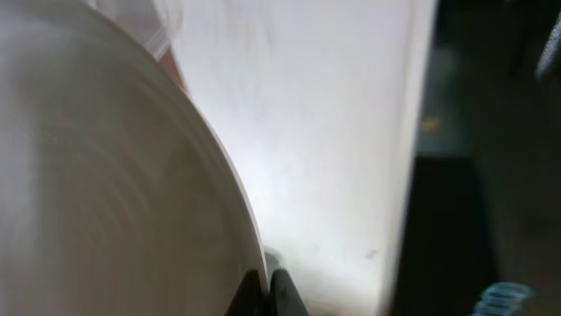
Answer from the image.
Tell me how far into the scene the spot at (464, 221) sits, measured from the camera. 128.1cm.
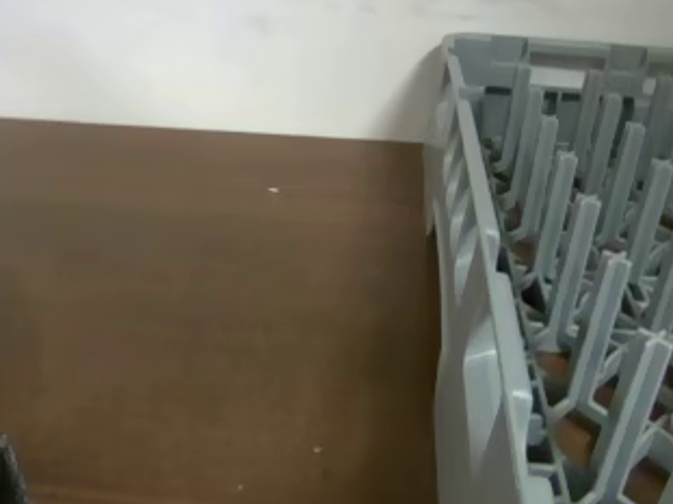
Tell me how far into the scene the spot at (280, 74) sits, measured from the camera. 59.3cm.
